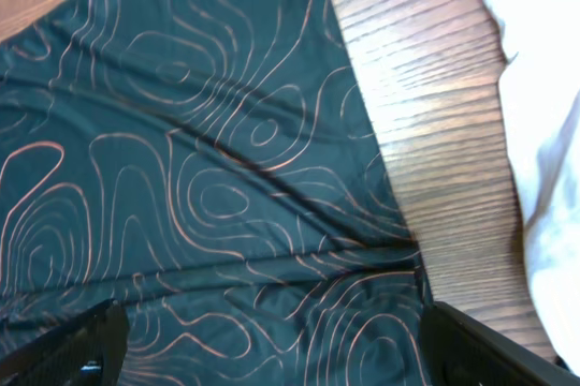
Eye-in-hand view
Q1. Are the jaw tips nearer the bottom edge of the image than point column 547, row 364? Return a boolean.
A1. False.

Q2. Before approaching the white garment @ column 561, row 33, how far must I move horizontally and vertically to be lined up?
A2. About 7.0 inches right and 2.8 inches up.

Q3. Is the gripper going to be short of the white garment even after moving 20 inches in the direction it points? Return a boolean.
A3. false

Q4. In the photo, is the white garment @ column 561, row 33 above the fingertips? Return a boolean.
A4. True.

